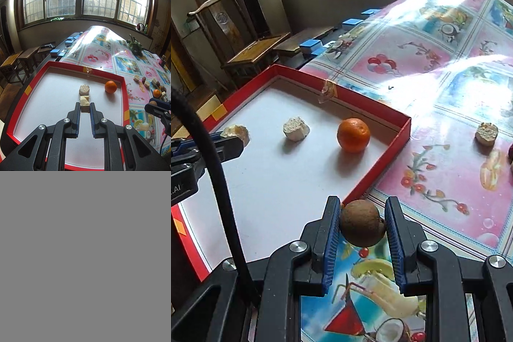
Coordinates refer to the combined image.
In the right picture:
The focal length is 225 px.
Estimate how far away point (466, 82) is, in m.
0.292
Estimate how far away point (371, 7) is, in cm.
132.8
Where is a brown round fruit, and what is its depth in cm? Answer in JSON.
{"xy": [363, 227], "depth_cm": 10.4}
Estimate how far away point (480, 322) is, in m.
0.049
